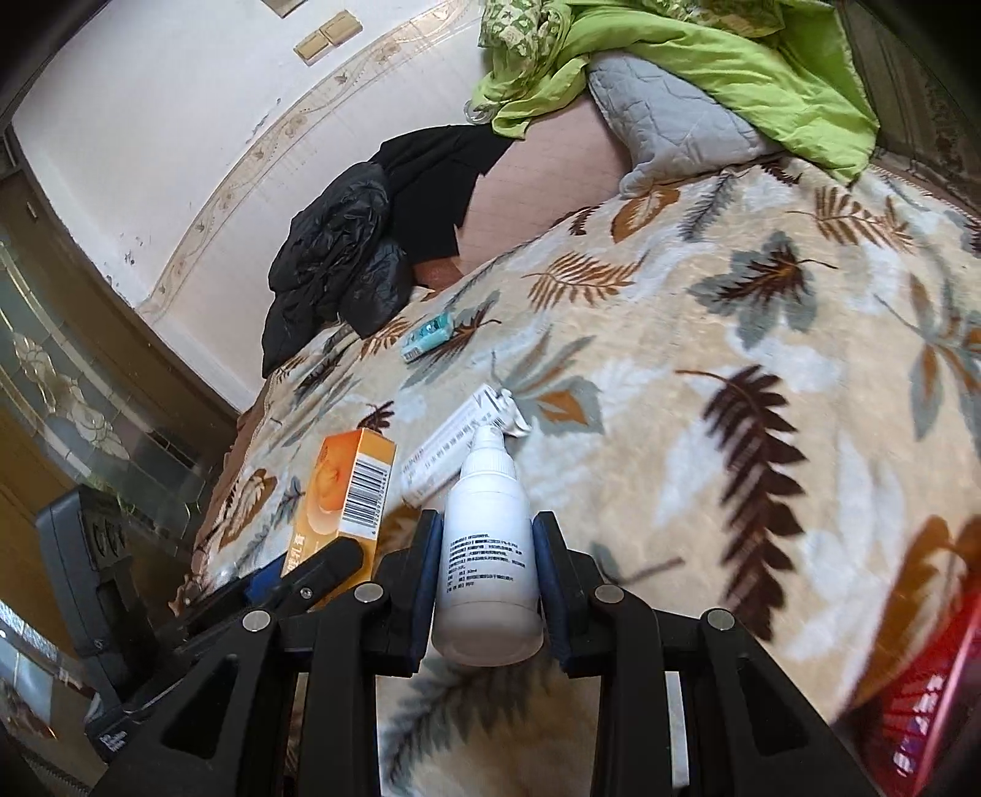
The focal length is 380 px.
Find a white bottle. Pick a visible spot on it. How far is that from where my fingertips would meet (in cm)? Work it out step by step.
Where the fingertips would meet: at (486, 527), depth: about 12.9 cm
White bottle: at (486, 552), depth: about 10.0 cm
Forward = object depth - fingertip depth = 10.0 - 12.9 = -2.9 cm
Right of the fingertips: about 0.0 cm
Down from the fingertips: about -0.1 cm
Total distance = sqrt(forward^2 + right^2 + down^2) = sqrt((-2.9)^2 + 0.0^2 + (-0.1)^2) = 2.9 cm
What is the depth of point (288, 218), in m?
0.82
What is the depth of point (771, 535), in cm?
13.9
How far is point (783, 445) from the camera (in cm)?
15.9
